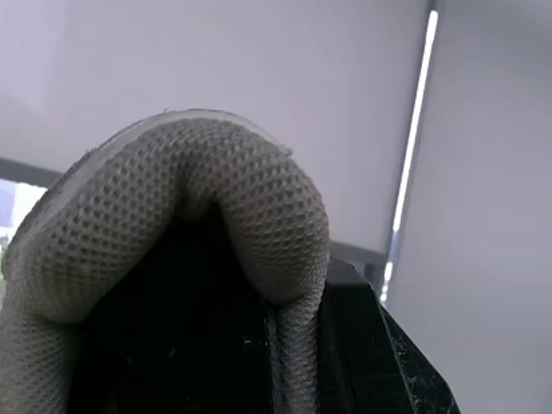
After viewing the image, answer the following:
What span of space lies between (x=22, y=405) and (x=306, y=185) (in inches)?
1.88

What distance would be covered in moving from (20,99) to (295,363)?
81.7 cm

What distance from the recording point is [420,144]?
3.727ft

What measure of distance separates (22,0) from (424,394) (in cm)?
86.8

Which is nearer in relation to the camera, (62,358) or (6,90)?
(62,358)

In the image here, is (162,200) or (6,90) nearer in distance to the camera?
(162,200)

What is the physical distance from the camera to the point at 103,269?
0.064 meters

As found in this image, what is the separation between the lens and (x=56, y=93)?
0.789 m

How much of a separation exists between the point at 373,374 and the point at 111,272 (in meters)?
0.035

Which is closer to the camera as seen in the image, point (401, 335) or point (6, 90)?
point (401, 335)

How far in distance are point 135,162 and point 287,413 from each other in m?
0.037

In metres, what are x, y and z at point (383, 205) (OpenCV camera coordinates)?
(0.216, -0.002, 1.086)

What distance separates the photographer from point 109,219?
0.062m

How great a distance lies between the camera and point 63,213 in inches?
2.39

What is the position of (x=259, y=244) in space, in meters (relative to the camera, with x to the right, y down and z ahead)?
(-0.002, 0.005, 0.067)

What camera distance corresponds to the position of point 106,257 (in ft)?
0.207

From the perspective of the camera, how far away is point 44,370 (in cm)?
6.8

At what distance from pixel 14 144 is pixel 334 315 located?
80.2 centimetres

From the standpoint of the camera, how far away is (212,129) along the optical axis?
65 mm

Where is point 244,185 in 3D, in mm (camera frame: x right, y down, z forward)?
(-4, -3, 64)

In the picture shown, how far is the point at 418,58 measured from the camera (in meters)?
1.131
